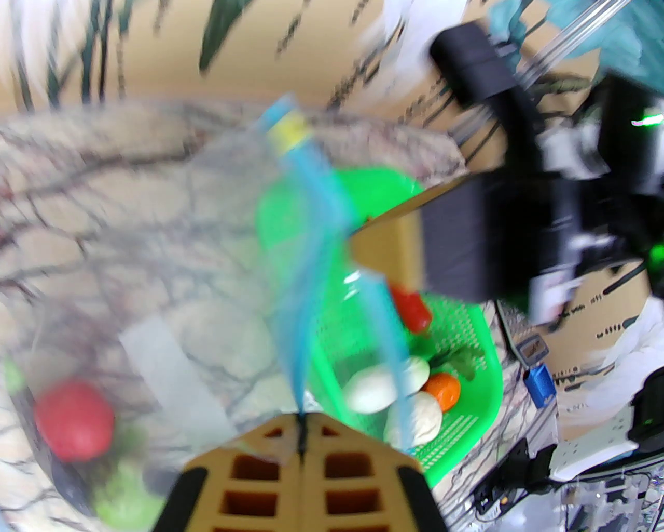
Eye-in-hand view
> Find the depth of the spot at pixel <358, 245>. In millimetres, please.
155mm or so.
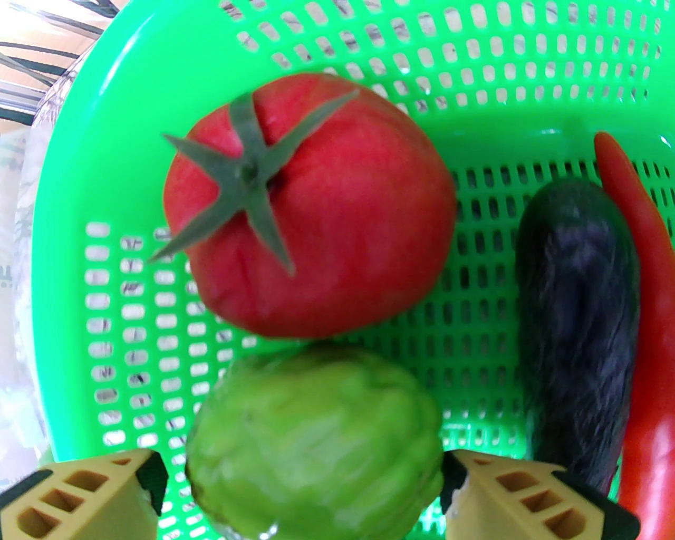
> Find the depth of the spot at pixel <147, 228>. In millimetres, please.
114mm or so.
